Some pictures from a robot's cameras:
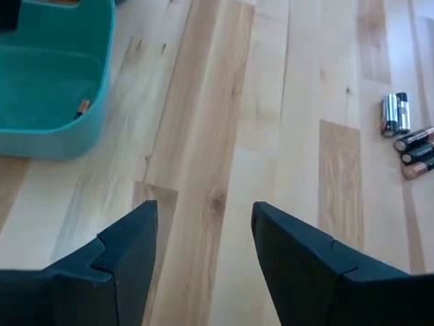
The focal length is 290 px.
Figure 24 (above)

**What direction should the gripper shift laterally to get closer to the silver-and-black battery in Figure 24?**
right

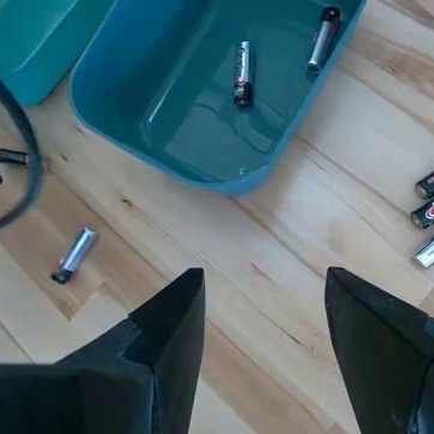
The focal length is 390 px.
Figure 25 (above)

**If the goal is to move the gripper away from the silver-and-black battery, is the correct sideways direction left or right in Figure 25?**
right

